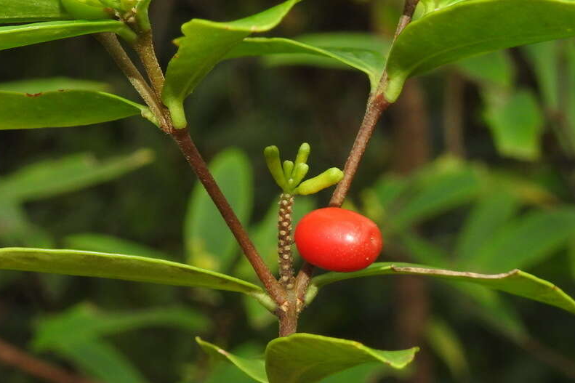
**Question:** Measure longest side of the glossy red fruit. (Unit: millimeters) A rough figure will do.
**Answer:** 10mm

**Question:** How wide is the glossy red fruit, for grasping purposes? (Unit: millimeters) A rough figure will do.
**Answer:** 7mm

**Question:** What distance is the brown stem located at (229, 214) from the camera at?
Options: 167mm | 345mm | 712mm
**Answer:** 167mm

